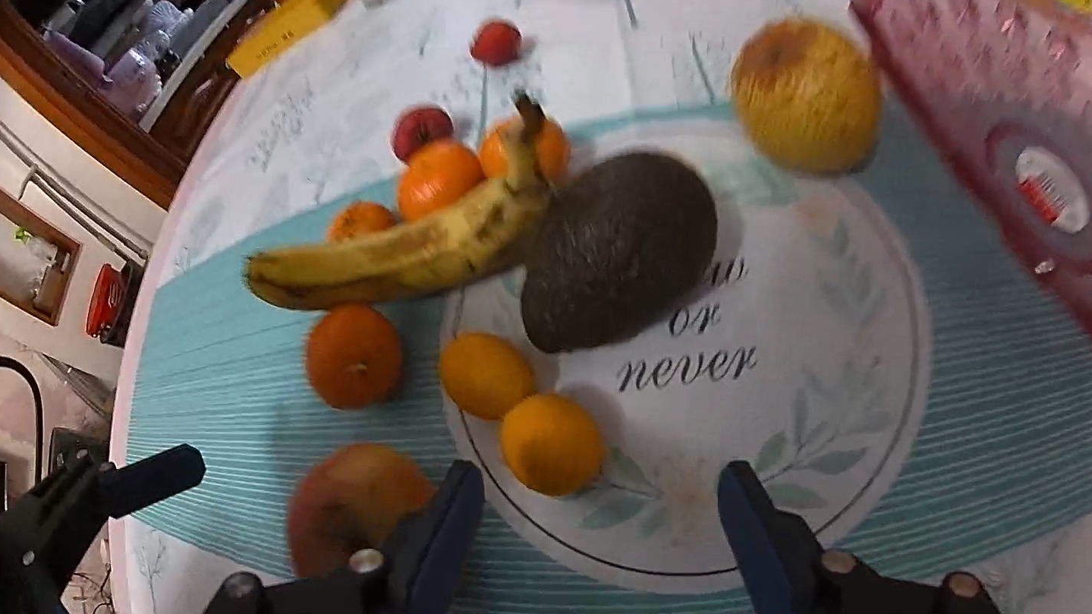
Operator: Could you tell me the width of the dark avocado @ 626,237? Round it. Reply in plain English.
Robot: Best guess: 0.05 metres.
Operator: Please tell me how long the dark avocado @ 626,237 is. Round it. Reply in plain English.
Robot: Estimated 0.08 metres.
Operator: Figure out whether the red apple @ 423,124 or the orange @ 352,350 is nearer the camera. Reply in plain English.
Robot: Going with the orange.
